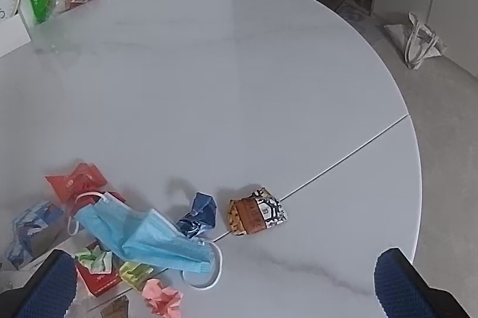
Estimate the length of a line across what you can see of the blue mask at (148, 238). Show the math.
Actual size ≈ 16.5 cm
Edges: (76, 213), (216, 262)
Apparent size = √((216 - 76)² + (262 - 213)²) = 148 px
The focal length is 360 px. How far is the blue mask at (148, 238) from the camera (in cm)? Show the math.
Distance = focal length · actual size / apparent size = 360 · 16.5 / 148 = 40.1 cm
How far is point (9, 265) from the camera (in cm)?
40.4
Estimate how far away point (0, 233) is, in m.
0.436
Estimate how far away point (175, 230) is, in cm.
40.5
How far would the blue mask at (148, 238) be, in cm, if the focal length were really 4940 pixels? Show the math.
Distance = focal length · actual size / apparent size = 4940 · 16.5 / 148 = 550.7 cm
